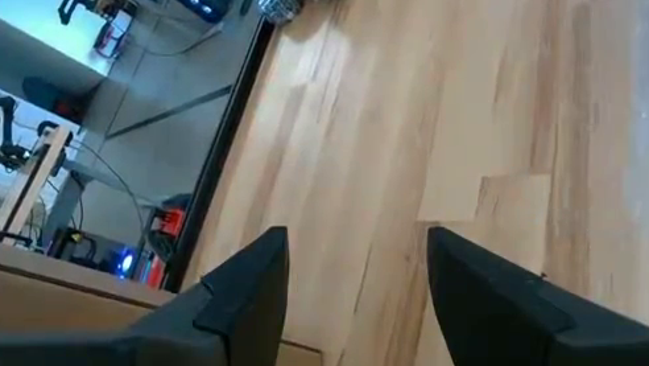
Q1. Would you say point <292, 222> or point <247, 184> is farther from the camera?
A1. point <247, 184>

Q2. Give me the range from the camera to point <306, 352>. Answer in centimetres. Number only.
A2. 30.2

Q3. is point <396, 365> further away than 57 cm from cam
A3. no

Q4. How much distance lies between point <292, 222> and point <334, 284>, point to point? Answer in centimetres. Number only.
A4. 8.8

Q5. Give me the range from the camera to point <288, 120>. Answer in centimetres. Number only.
A5. 48.4

Q6. Give me the depth of point <385, 349>. Answer in centimetres. Number only.
A6. 27.9

Q7. For the log: distance between point <288, 120> and point <306, 352>? Answer in centimetres. Number only.
A7. 26.4

Q8. Give me the range from the camera to point <334, 284>. Answer in centimetres. Number only.
A8. 33.3

